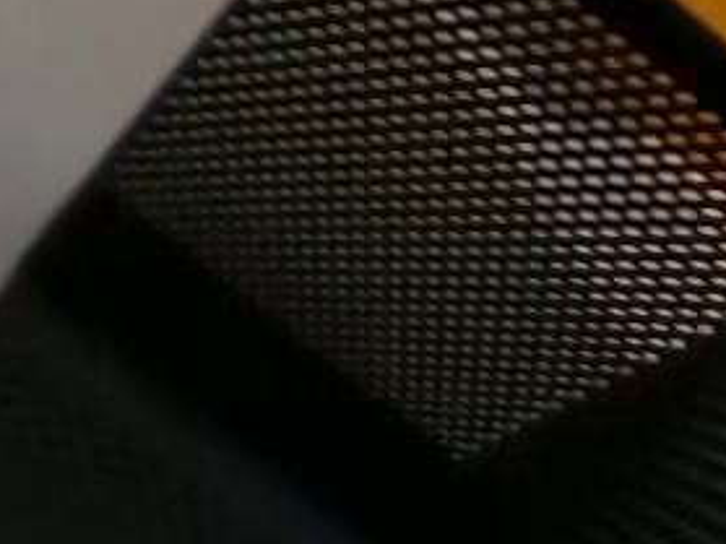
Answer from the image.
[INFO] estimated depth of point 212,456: 5in.
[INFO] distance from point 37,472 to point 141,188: 3in.
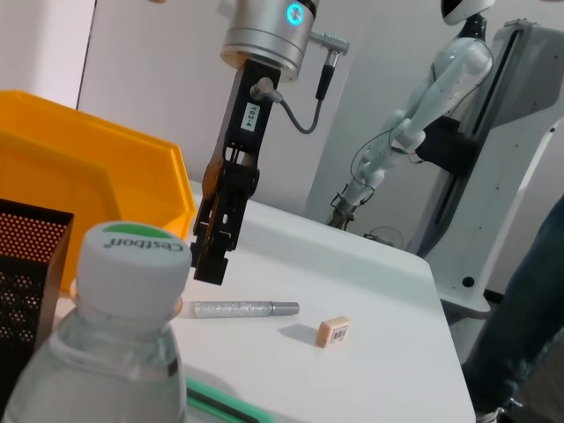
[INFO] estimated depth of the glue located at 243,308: 19in.
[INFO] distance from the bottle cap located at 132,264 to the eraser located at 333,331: 14in.
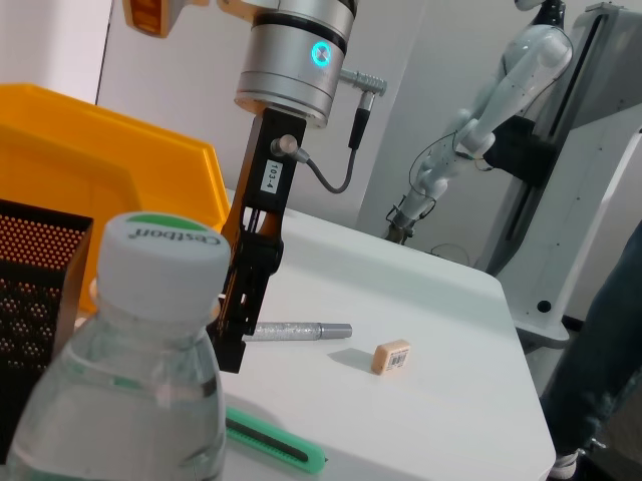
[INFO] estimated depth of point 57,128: 21in.
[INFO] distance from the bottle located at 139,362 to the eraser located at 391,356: 14in.
